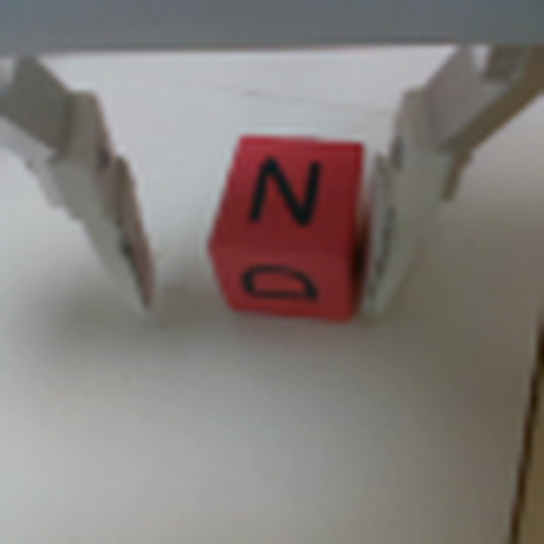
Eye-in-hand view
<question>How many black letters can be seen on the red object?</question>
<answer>There are two black letters visible.</answer>
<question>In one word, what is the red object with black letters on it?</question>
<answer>Block</answer>
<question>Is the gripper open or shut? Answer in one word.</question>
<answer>Open</answer>
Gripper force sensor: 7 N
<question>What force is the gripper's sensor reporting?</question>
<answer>The gripper's force sensor reports 7 N.</answer>
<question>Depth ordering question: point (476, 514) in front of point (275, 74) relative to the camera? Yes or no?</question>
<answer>Yes</answer>
